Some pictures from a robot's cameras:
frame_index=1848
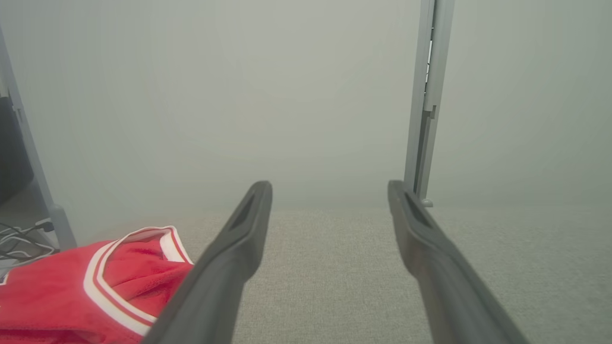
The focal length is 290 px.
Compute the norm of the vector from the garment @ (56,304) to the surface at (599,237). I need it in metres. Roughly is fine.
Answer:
0.63 meters.
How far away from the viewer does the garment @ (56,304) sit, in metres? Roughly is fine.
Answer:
0.25 meters.
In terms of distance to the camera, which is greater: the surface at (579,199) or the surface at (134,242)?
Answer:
The surface at (579,199).
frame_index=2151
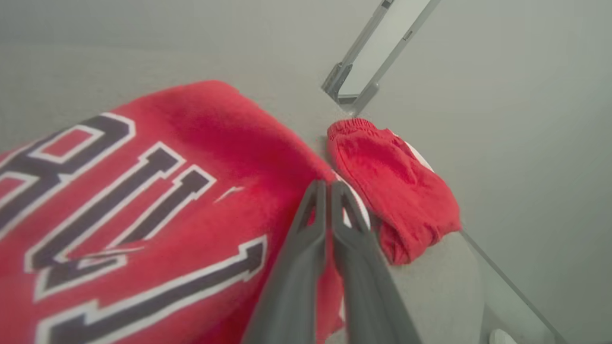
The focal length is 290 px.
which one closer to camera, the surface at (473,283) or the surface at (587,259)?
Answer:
The surface at (473,283).
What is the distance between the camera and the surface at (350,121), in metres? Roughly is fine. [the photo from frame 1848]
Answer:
0.72 meters.
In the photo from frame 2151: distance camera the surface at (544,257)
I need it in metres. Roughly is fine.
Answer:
0.88 meters.
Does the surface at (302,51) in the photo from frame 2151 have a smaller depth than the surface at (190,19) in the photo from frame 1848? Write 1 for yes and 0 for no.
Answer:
0
